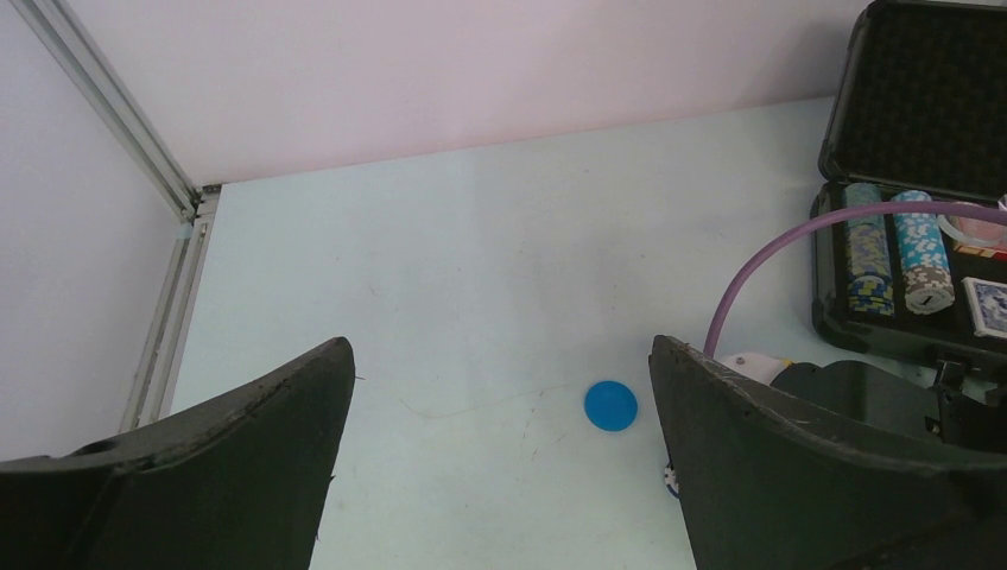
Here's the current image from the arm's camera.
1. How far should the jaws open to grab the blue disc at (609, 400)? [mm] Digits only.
50
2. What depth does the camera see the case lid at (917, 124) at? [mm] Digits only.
571
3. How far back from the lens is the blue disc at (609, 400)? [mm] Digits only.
491
